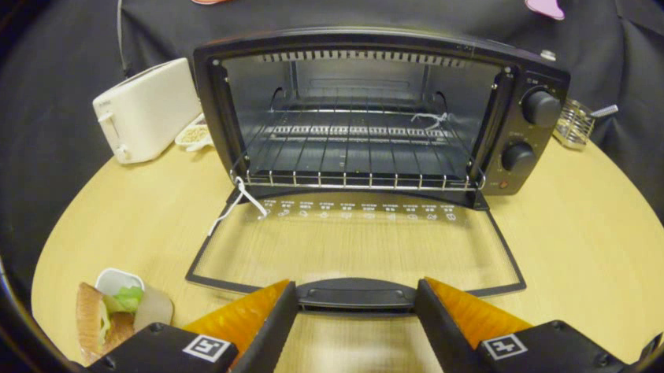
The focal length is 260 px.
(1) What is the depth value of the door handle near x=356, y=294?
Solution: That's 141 mm.
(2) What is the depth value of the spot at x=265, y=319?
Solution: That's 102 mm.
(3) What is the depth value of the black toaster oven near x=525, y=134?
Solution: That's 178 mm.
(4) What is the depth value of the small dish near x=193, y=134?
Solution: That's 400 mm.
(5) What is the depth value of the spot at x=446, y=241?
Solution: That's 225 mm.
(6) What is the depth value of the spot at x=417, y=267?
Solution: That's 206 mm.
